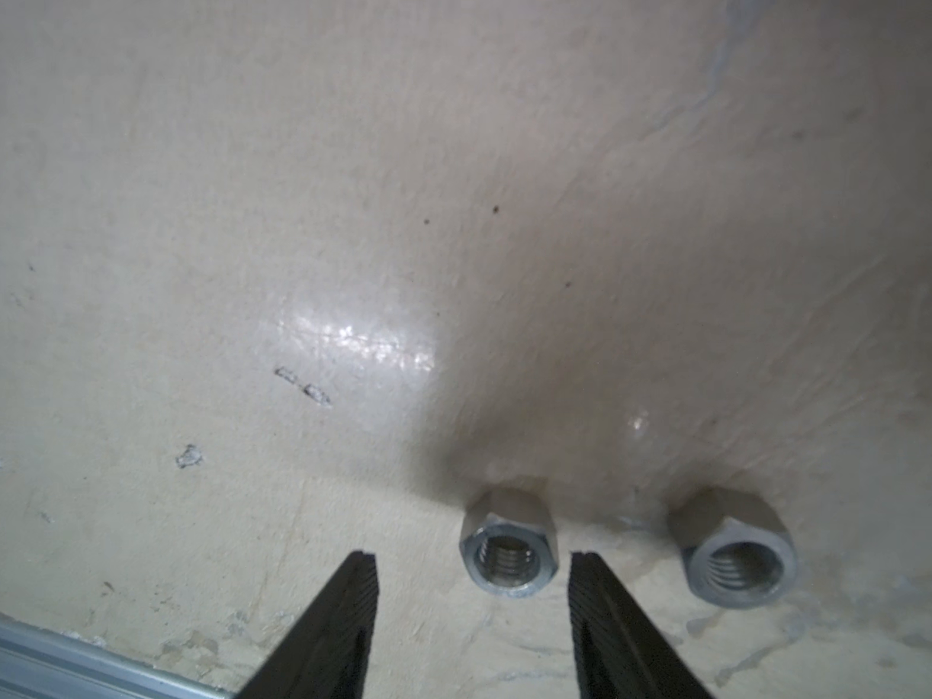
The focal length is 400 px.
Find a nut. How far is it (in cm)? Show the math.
Pixel: (508, 548)
Opposite edges: (460, 550), (555, 536)
Apparent size = sqrt((555 - 460)^2 + (550 - 536)^2) = 96 px
Actual size: about 2.6 cm
Distance = focal length * actual size / apparent size = 400 * 2.6 / 96 = 10.8 cm
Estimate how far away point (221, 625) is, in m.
0.152
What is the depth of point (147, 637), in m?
0.162
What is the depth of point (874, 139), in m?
0.074
